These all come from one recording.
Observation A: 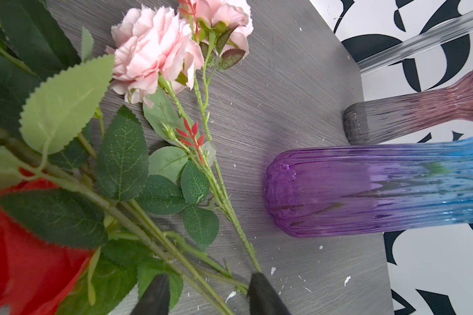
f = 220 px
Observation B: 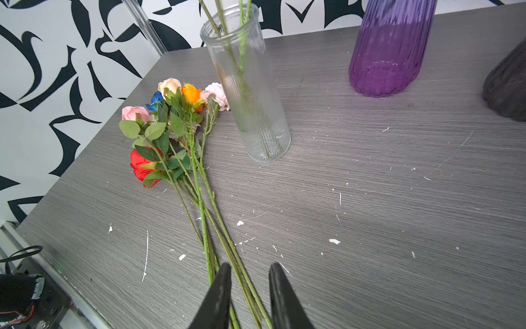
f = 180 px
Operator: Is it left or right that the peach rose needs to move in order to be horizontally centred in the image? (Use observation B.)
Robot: right
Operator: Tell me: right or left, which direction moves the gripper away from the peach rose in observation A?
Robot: right
